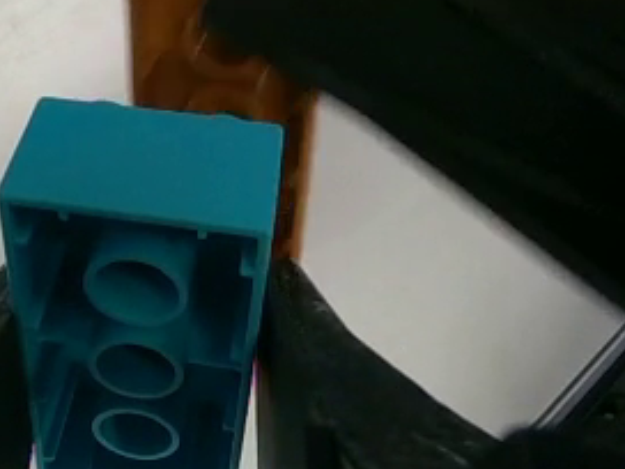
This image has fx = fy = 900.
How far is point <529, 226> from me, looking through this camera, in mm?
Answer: 128 millimetres
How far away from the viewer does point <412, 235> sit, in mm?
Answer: 423 millimetres
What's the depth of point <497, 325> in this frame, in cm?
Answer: 47.2 centimetres
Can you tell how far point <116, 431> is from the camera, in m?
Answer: 0.136 metres
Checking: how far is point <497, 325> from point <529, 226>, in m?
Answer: 0.352 metres
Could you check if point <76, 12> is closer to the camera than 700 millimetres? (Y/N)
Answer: Y
